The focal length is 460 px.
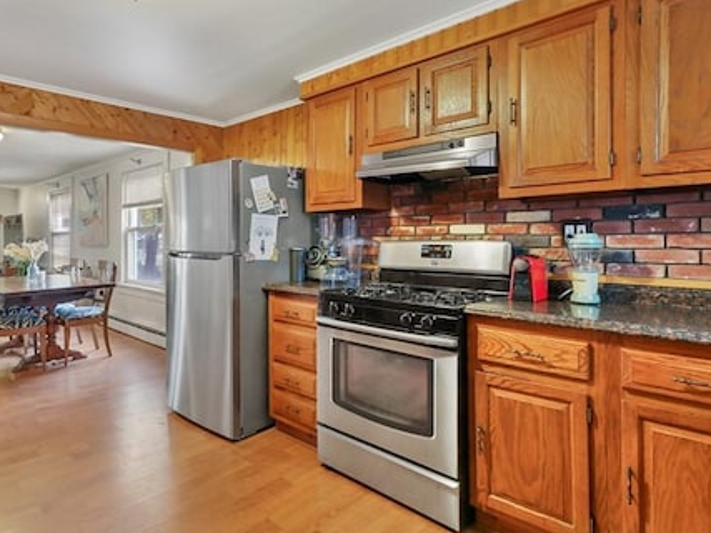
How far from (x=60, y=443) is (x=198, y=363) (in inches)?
35.8

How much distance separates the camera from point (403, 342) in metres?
2.10

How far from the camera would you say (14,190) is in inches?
338

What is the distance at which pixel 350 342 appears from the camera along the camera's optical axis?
91.3 inches

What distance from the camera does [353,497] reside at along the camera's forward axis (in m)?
2.23

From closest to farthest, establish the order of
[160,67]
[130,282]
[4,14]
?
1. [4,14]
2. [160,67]
3. [130,282]

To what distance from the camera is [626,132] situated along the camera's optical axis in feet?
6.43

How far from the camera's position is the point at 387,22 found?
237 cm

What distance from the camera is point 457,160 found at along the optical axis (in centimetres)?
225

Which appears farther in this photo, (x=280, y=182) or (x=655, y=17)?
(x=280, y=182)

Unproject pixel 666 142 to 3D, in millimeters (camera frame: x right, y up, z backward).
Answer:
(1143, 471, -1891)

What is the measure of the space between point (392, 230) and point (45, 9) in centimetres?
223

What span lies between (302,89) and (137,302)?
3625 millimetres

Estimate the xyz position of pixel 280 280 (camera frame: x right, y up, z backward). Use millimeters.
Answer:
(-511, -90, -2974)

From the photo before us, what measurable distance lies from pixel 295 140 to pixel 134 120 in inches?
52.3

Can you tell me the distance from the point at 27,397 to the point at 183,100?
2590 mm

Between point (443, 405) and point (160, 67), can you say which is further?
point (160, 67)

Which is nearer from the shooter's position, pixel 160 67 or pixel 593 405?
pixel 593 405

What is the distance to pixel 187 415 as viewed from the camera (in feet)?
9.69

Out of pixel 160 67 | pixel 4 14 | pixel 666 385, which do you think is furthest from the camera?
pixel 160 67

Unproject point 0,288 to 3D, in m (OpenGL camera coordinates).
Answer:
(-3.22, -0.21, -3.71)

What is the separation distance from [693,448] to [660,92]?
4.12ft

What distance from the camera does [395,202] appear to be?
2941mm
